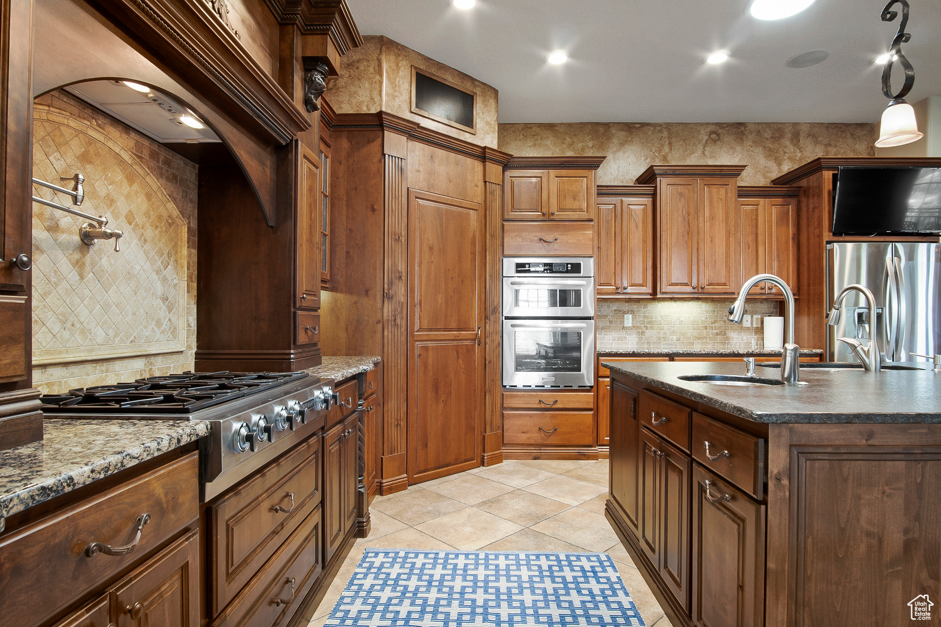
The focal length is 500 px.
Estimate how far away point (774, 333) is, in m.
4.67
